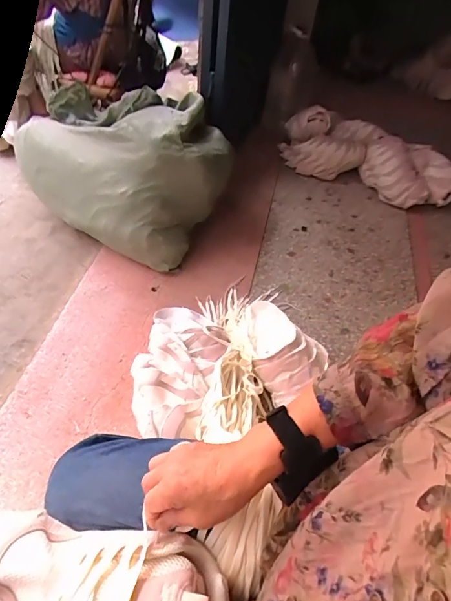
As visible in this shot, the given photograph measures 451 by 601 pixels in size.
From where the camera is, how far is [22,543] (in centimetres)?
33.6

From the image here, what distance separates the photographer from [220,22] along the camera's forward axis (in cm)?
106.3

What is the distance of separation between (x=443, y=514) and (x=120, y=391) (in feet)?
2.81

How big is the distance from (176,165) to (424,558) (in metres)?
1.04

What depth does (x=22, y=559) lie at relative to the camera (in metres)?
0.33

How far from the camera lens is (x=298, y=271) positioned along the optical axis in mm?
1284

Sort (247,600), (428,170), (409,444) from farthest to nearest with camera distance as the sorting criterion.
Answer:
(428,170) → (247,600) → (409,444)

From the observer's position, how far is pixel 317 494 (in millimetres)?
349

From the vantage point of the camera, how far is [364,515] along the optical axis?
260mm

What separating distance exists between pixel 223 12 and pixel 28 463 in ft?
4.07

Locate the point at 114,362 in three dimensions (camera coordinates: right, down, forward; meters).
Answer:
(-0.296, 0.165, 0.998)

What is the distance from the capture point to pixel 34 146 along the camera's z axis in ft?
3.70

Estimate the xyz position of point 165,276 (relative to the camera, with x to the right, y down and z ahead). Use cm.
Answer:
(-18.8, -7.4, 118.4)

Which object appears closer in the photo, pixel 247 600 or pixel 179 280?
pixel 247 600

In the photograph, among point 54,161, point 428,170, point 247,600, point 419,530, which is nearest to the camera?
point 419,530

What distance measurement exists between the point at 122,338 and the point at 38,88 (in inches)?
46.14

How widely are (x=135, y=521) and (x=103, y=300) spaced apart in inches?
32.43

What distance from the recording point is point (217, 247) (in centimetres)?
135.4

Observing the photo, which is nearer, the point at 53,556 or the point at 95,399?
the point at 53,556

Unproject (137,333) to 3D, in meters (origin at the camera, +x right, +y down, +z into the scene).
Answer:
(-0.247, 0.091, 1.054)

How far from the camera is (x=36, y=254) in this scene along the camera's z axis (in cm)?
125.0

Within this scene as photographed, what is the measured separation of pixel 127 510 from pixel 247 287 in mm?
875

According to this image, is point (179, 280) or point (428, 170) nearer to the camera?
point (179, 280)
